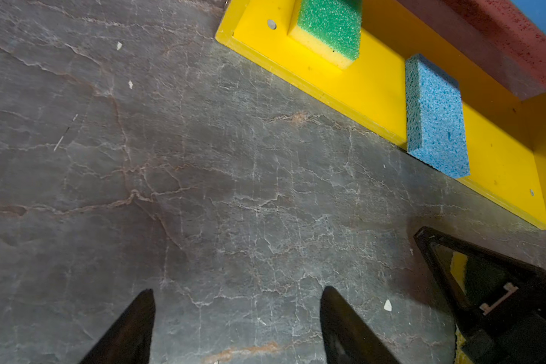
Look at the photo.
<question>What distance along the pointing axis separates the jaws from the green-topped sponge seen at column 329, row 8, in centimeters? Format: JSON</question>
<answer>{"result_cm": 21.3}</answer>
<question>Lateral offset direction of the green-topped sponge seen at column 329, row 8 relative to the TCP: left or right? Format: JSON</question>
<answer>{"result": "right"}</answer>
